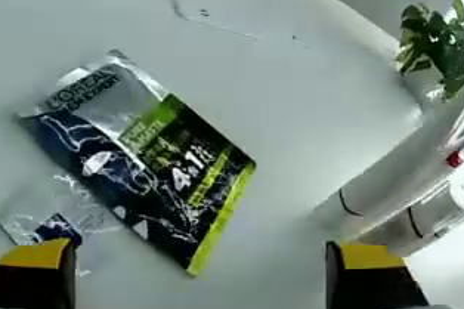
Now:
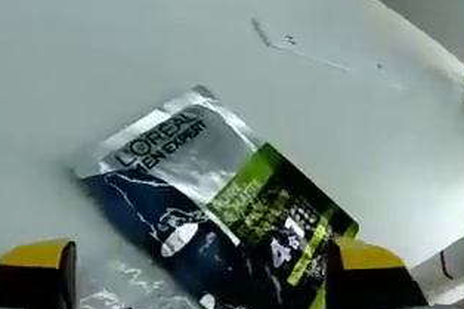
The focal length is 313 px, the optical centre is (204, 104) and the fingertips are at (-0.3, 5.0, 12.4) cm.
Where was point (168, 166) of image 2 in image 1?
[87, 109]
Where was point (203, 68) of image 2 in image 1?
[123, 36]
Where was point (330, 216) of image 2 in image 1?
[228, 153]
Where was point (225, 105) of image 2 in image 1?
[137, 65]
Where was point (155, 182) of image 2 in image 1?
[78, 121]
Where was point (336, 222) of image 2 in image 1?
[234, 159]
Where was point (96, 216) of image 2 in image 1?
[34, 148]
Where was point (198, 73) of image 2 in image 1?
[118, 39]
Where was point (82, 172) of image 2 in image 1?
[21, 113]
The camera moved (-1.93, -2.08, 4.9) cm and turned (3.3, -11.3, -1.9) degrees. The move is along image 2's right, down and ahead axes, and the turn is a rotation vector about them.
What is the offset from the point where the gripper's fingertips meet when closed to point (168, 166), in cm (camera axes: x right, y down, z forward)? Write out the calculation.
In image 1: (87, 109)
Lens distortion: small
Without the rotation = (87, 109) rotated by (-3.3, 11.3, 1.9) degrees = (153, 124)
Disparity in y = 124 − 166 = -42 px
Pixels from centre = 124 − 104 = 20 px
Depth = (focal length × move down − pixels from centre × move ahead) ÷ disparity = (313 × (-2.08) − 20 × 4.9) ÷ (-42) = (-651.04 − 98) ÷ (-42) = -749.04 ÷ (-42) = 17.8 cm
Right of the camera = (x − centre x) × depth ÷ focal length = (168 − 204) × 17.8 ÷ 313 = -2.0 cm
Down from the camera = (y − centre y) × depth ÷ focal length = (166 − 104) × 17.8 ÷ 313 = 3.5 cm
Offset = (right, down, depth) − fingertips = (-2.0, 3.5, 17.8) − (-0.3, 5.0, 12.4) = (-1.7, -1.5, 5.4) cm
Between the fingers? no
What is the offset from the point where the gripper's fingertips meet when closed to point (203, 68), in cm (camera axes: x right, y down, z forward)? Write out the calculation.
In image 1: (123, 36)
Lens distortion: too large to triangulate
Estimated depth ≈ 25.2 cm
Right of the camera = (x − centre x) × depth ÷ focal length = (203 − 204) × 25.2 ÷ 313 = -0.1 cm
Down from the camera = (y − centre y) × depth ÷ focal length = (68 − 104) × 25.2 ÷ 313 = -2.9 cm
Offset = (right, down, depth) − fingertips = (-0.1, -2.9, 25.2) − (-0.3, 5.0, 12.4) = (0.2, -7.9, 12.8) cm
Between the fingers? no
